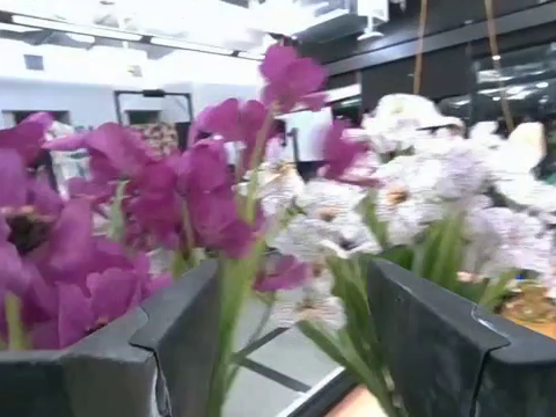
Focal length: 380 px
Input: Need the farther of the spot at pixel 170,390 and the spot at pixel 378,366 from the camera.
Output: The spot at pixel 378,366.
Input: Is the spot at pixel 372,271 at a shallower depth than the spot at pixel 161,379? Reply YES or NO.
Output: NO.
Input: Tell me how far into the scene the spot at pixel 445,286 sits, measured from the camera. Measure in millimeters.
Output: 236mm.
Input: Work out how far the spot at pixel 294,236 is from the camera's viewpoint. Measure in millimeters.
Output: 203mm.
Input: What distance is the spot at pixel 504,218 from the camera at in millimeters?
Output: 220mm.
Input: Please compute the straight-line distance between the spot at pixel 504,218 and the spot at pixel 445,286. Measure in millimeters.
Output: 52mm.
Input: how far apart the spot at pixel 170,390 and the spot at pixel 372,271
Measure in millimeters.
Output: 60mm.
